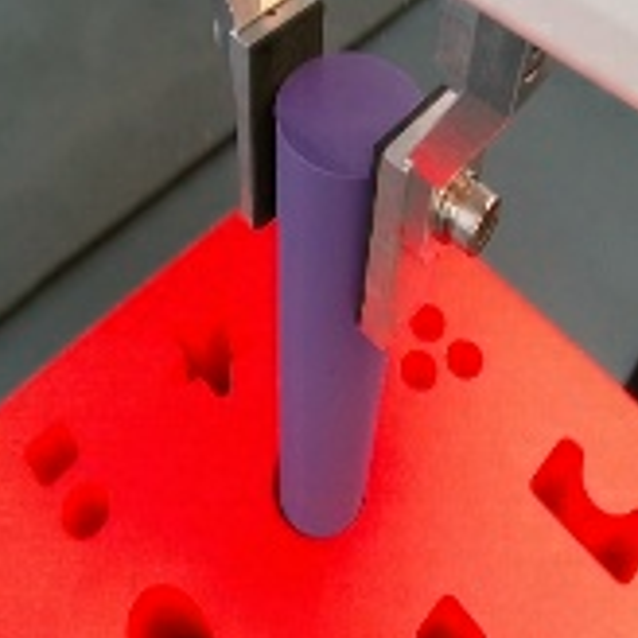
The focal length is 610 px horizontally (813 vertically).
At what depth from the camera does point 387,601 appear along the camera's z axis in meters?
0.206

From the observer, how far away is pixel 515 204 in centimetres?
37.6

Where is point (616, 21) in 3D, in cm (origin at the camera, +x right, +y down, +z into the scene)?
(3.1, -2.3, 6.7)

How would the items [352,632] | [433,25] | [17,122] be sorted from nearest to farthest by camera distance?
1. [352,632]
2. [17,122]
3. [433,25]

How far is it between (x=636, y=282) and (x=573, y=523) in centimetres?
15.2

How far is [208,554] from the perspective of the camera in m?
0.212

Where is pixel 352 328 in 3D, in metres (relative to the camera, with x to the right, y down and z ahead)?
(0.008, 0.002, 0.151)

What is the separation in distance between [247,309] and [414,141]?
0.524 ft

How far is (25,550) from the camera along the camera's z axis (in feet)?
0.690

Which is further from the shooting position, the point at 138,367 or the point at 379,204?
the point at 138,367

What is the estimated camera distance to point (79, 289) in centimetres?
33.4

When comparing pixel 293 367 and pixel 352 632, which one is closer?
pixel 293 367

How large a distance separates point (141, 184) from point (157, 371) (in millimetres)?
139

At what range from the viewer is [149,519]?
0.715 feet

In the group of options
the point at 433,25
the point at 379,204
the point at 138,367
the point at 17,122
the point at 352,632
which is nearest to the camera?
the point at 379,204

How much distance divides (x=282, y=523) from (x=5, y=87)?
0.766 feet

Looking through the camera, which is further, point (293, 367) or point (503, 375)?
point (503, 375)

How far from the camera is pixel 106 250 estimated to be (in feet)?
1.142

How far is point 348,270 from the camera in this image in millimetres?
139

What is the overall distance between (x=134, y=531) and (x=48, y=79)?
0.686ft

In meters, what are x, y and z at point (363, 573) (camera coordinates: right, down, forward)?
(0.016, 0.067, 0.211)

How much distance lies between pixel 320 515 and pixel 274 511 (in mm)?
23

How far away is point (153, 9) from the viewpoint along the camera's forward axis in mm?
362
